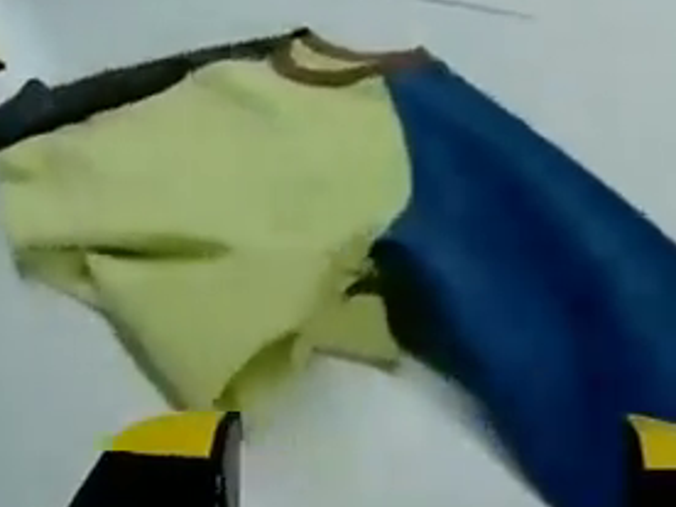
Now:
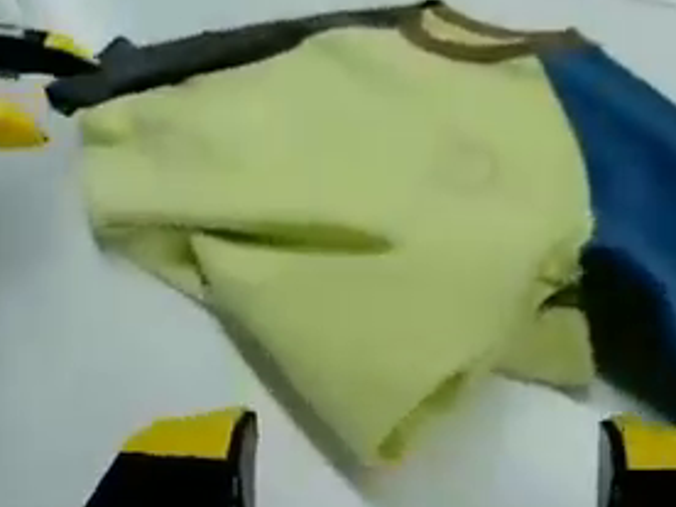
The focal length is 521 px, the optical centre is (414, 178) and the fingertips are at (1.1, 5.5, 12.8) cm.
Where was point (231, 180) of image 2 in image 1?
[121, 204]
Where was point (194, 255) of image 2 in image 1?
[91, 272]
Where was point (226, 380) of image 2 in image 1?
[122, 380]
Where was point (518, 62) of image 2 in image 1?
[366, 83]
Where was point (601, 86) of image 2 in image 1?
[439, 101]
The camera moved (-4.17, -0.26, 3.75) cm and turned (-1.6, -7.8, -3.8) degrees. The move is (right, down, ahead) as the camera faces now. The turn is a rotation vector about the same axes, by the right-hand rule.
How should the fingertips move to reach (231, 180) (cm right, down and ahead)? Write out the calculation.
Match in image 1: (121, 204)
Lens distortion: too large to triangulate
Estimated depth ~ 27.1 cm
Right of the camera ~ -9.9 cm
Down from the camera ~ 0.1 cm
From the fingertips = (right, down, depth) - fingertips = (-9.9, 0.1, 27.1) - (1.1, 5.5, 12.8) = (-11.0, -5.4, 14.3) cm
Between the fingers? no
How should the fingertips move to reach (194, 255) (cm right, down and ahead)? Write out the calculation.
Match in image 1: (91, 272)
Lens distortion: too large to triangulate
Estimated depth ~ 23.1 cm
Right of the camera ~ -10.5 cm
Down from the camera ~ 3.7 cm
From the fingertips = (right, down, depth) - fingertips = (-10.5, 3.7, 23.1) - (1.1, 5.5, 12.8) = (-11.6, -1.8, 10.3) cm
Between the fingers? no
